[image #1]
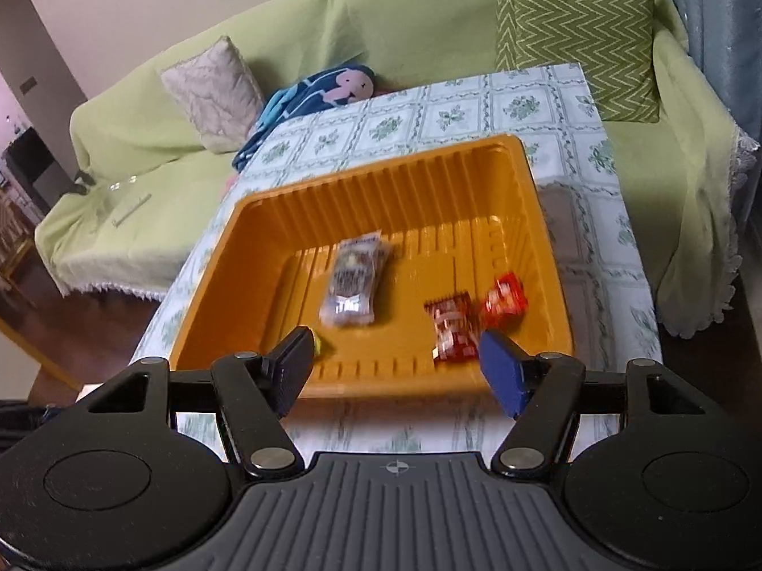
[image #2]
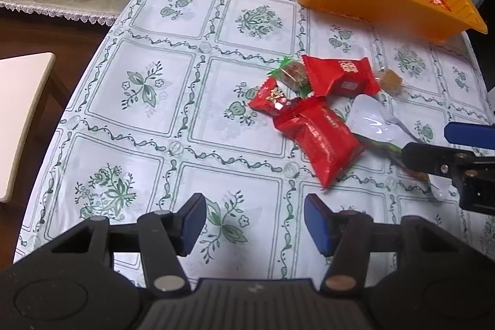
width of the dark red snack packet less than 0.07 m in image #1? yes
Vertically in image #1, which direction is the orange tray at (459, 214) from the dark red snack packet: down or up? up
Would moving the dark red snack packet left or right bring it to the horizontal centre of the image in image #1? left
